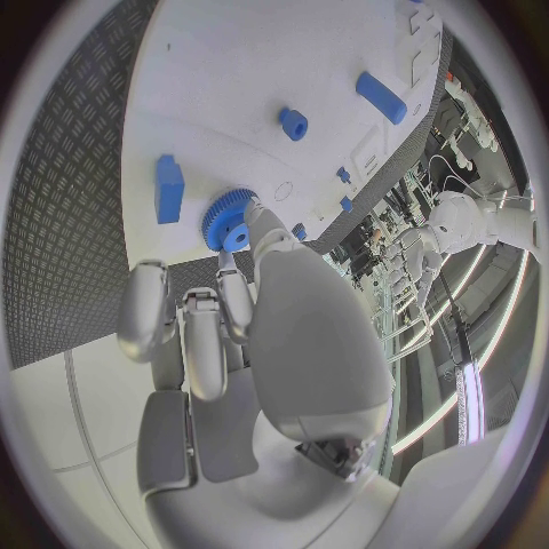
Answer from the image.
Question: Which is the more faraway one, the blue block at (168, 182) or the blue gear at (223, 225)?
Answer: blue gear

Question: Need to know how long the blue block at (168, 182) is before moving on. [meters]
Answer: 0.031

